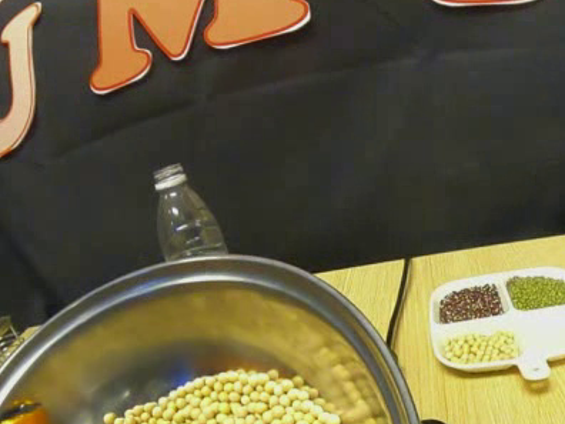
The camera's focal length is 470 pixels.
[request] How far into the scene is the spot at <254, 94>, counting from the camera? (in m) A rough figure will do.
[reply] 0.64 m
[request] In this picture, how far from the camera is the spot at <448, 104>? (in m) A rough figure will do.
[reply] 0.56 m
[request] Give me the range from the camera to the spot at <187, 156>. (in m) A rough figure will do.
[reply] 0.71 m
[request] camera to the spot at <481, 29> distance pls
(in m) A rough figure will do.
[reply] 0.51 m
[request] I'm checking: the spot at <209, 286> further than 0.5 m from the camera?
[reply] nope
